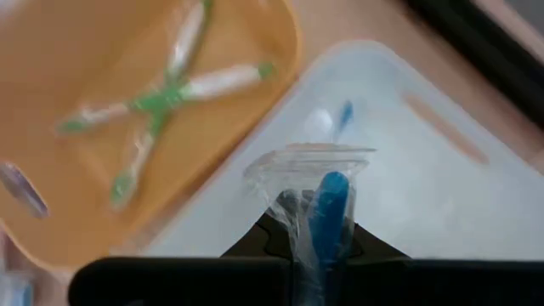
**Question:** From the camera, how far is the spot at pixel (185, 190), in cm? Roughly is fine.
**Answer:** 23 cm

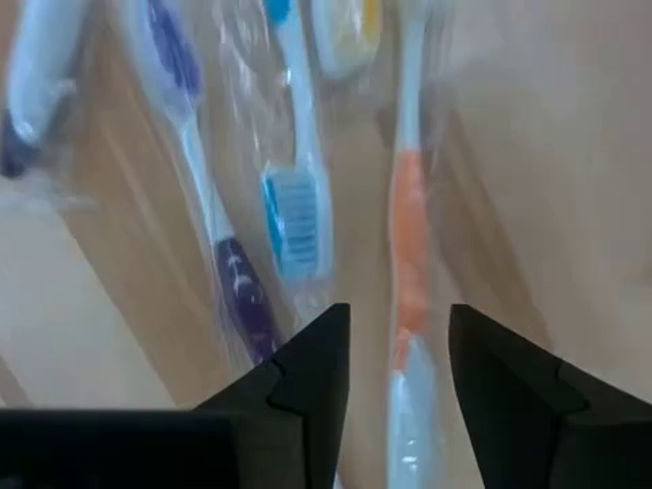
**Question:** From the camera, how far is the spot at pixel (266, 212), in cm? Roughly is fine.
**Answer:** 12 cm

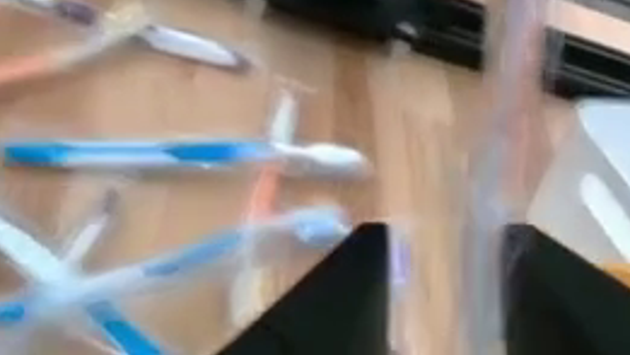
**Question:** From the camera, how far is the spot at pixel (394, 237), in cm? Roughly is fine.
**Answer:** 43 cm

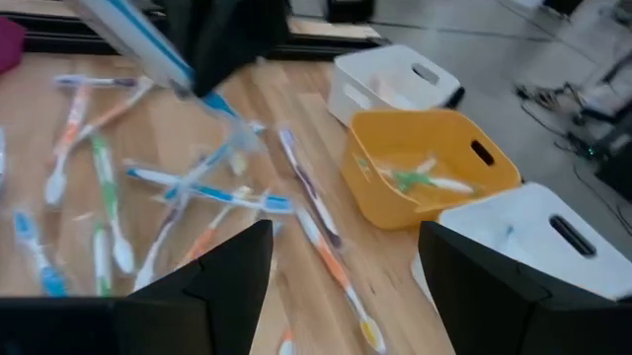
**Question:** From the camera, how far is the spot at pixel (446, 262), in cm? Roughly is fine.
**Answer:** 9 cm

